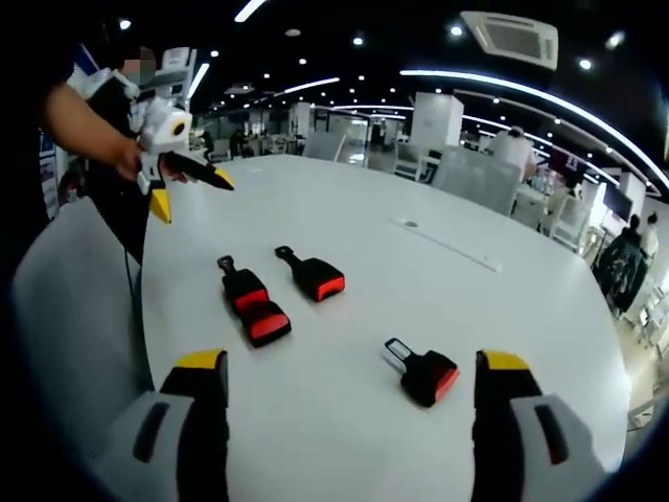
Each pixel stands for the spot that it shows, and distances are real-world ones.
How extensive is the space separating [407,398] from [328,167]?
1223 millimetres

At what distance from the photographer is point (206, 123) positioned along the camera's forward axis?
479.1 centimetres

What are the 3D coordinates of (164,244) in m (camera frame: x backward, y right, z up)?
(-0.380, -0.401, 0.028)

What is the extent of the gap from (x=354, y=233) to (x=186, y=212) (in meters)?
0.503

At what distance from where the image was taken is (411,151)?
9.492ft

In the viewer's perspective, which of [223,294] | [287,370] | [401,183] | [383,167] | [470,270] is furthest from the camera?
[383,167]

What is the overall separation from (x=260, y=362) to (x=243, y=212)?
0.447 metres

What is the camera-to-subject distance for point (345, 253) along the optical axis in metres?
0.405

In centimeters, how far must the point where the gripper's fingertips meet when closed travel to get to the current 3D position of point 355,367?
10.3

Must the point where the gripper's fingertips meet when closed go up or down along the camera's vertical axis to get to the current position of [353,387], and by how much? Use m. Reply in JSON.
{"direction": "down", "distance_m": 0.067}

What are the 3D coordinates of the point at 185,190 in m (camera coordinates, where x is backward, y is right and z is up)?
(-0.736, -0.664, 0.278)

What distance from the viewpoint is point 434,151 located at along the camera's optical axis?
3880 millimetres

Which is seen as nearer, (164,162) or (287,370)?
(287,370)

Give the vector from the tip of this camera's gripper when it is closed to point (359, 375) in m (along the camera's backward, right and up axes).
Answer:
(-0.078, 0.013, -0.061)

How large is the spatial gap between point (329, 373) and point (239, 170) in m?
1.196

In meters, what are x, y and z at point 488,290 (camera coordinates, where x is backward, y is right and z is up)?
(-0.341, 0.271, -0.062)

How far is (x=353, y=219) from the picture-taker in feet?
1.830

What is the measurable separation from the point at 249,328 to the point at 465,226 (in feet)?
2.142

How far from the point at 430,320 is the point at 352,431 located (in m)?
0.180

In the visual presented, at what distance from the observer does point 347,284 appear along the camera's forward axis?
32.9 centimetres

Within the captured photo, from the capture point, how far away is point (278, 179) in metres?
0.898

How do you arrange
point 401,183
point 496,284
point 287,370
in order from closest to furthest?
point 287,370
point 496,284
point 401,183

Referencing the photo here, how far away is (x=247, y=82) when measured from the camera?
4.262 metres

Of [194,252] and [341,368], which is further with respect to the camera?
[194,252]

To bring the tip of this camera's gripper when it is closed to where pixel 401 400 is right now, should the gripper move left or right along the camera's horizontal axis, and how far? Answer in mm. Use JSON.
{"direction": "right", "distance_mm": 55}

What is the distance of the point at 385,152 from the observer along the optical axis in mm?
5289

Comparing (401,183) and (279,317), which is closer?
(279,317)
